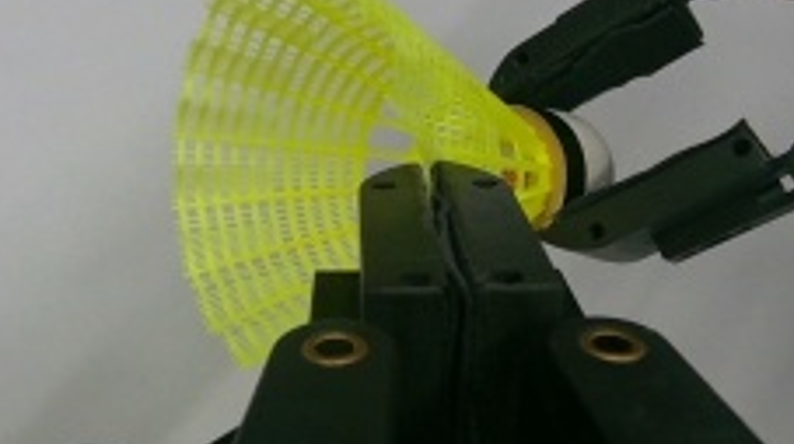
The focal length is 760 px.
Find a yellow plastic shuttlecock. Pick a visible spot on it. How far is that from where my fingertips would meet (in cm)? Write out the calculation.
Where the fingertips would meet: at (407, 226), depth: about 10.8 cm
Yellow plastic shuttlecock: at (330, 96), depth: about 13.9 cm
Forward = object depth - fingertip depth = 13.9 - 10.8 = 3.1 cm
Right of the fingertips: about -1.3 cm
Down from the fingertips: about -2.5 cm
Total distance = sqrt(forward^2 + right^2 + down^2) = sqrt(3.1^2 + (-1.3)^2 + (-2.5)^2) = 4.2 cm
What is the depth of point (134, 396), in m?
0.20
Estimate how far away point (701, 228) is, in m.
0.13
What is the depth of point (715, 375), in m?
0.24
